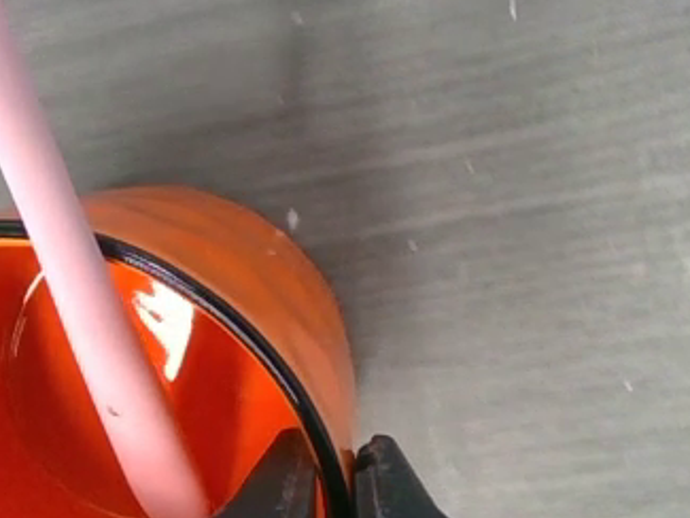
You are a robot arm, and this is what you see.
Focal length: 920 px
The spot at pixel column 302, row 26 sits 0.19 metres from the camera.
Checking the spot at pixel column 219, row 311 against the spot at pixel column 510, row 60, the farther from the camera turns out to be the spot at pixel column 510, row 60.
The z-distance from the camera to the spot at pixel column 381, row 24 is 0.19 metres.
The spot at pixel column 444, row 264 is at a depth of 0.20 metres.
The spot at pixel column 629, row 37 and the spot at pixel column 510, row 60 are 0.02 metres apart.
Taking depth into account, the spot at pixel column 219, row 311 and the spot at pixel column 538, row 177 are 0.10 metres apart.
The camera is separated from the spot at pixel column 538, row 177 by 0.19 metres.
The spot at pixel column 629, row 37 is at a depth of 0.18 metres.
